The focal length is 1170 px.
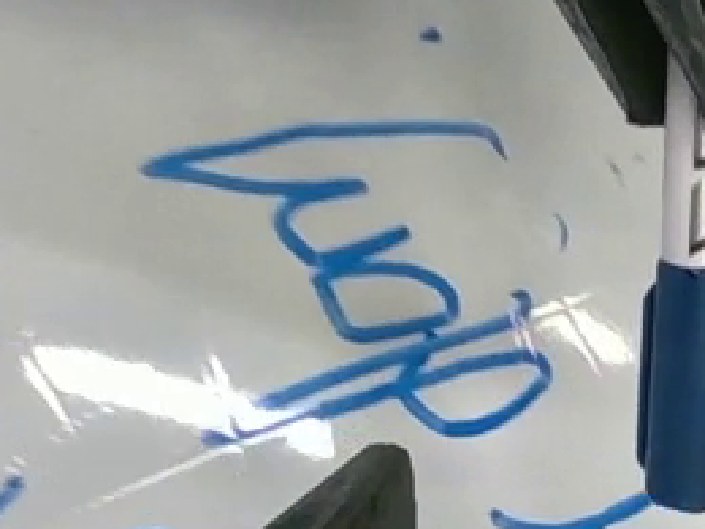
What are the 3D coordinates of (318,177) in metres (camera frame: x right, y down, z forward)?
(-0.006, -0.018, 0.251)

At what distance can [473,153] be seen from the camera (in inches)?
10.39

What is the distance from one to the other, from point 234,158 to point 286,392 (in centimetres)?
4.7

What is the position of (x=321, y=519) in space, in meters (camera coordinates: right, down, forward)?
(-0.003, 0.025, 0.120)

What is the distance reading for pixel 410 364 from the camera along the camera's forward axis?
24.7 centimetres

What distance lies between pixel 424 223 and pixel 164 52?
0.061 meters

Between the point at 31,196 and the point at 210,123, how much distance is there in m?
0.036

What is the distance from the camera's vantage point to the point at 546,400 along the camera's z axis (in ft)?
0.837

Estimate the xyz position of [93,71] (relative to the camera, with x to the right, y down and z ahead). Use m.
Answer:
(-0.047, -0.036, 0.240)

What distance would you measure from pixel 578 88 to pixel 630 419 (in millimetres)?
80

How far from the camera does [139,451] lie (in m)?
0.226

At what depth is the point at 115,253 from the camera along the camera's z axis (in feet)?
0.765

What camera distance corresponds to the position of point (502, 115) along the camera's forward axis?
269 mm

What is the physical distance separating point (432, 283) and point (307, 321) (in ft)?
0.094

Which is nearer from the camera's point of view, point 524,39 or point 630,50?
point 630,50

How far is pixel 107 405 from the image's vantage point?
22.6cm

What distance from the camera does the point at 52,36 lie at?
240 mm

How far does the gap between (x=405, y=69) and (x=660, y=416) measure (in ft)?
0.376

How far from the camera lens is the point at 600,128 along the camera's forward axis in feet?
0.911
